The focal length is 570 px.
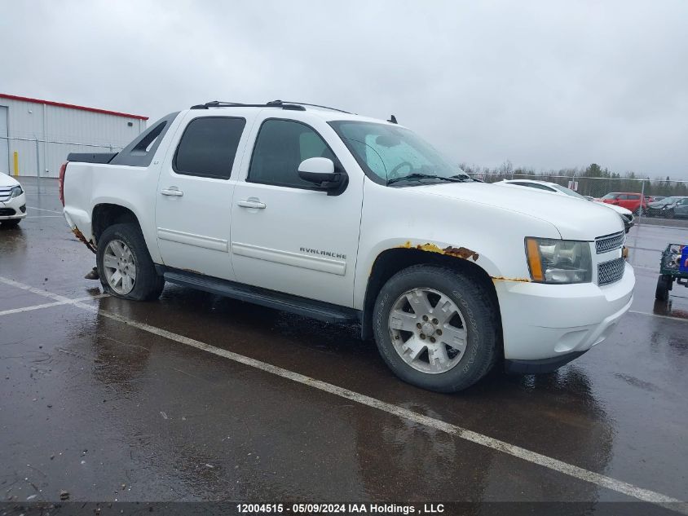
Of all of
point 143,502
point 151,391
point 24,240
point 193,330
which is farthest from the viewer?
point 24,240

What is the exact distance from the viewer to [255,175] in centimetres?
474

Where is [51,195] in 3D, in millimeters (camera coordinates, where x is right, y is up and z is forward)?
(-10439, 2242, 20273)

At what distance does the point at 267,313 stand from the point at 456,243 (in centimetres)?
270

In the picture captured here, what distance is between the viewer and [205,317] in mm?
5579

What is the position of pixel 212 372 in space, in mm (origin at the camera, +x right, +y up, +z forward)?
(-964, -841, 4153)

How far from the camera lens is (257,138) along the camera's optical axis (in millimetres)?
4817

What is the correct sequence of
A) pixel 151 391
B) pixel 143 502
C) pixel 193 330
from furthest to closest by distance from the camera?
pixel 193 330, pixel 151 391, pixel 143 502

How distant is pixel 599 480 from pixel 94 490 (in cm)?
254

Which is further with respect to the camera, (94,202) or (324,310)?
(94,202)

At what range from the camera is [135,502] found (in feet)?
8.56

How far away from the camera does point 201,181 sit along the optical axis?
500 centimetres

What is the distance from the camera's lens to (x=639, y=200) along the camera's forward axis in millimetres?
28818

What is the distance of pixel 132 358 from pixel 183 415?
113 centimetres

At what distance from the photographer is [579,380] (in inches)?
174

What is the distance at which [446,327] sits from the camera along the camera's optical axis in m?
3.86

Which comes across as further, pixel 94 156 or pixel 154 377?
pixel 94 156

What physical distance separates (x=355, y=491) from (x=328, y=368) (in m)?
1.65

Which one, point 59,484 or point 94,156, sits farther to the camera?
point 94,156

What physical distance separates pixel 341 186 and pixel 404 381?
1497 mm

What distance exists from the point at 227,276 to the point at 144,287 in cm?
126

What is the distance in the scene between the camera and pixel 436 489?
9.30 ft

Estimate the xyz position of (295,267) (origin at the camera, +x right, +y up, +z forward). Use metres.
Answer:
(-0.38, -0.08, 4.46)
